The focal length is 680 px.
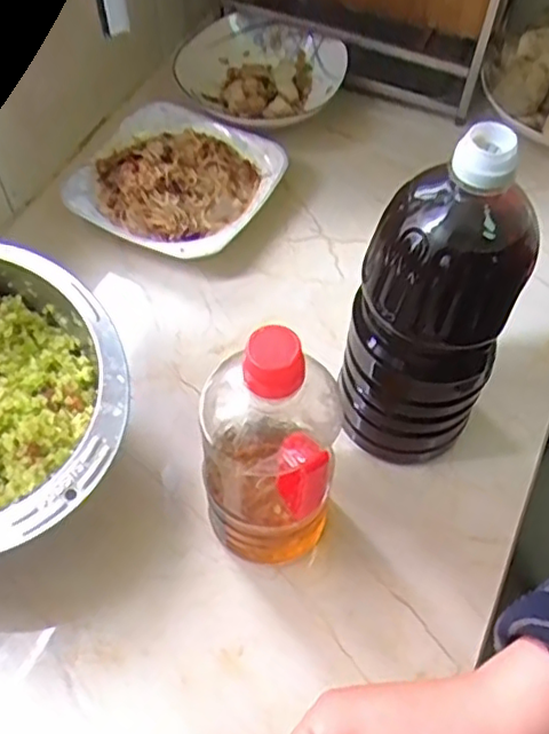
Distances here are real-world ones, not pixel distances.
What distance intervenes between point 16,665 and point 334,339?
379 mm

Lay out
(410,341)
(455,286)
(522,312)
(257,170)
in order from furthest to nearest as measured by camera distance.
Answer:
(257,170)
(522,312)
(410,341)
(455,286)

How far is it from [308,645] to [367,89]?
67.9cm

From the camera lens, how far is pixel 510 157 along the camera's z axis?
359mm

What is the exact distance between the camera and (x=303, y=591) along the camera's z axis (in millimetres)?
517

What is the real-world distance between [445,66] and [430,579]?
0.603 metres

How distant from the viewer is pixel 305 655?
1.607 ft

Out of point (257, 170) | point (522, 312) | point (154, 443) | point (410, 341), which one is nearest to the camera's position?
point (410, 341)

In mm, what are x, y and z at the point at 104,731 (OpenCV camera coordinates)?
(-116, 248, 457)

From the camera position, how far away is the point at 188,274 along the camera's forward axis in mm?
693

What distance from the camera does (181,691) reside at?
0.471 m

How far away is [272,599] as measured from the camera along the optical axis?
511 millimetres

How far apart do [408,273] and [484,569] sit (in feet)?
0.832

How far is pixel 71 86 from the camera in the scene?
2.490ft

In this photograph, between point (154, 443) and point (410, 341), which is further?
point (154, 443)

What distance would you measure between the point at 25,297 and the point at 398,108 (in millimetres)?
543

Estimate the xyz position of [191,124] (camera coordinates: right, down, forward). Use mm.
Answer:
(-92, -269, 773)

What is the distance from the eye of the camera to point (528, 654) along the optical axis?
27.6 centimetres

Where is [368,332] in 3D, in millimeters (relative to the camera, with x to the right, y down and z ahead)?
(65, -23, 470)

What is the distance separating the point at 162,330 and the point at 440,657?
1.232 ft

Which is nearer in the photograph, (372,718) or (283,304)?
(372,718)

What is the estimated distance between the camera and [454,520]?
1.795 feet

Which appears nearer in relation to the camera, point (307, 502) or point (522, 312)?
point (307, 502)
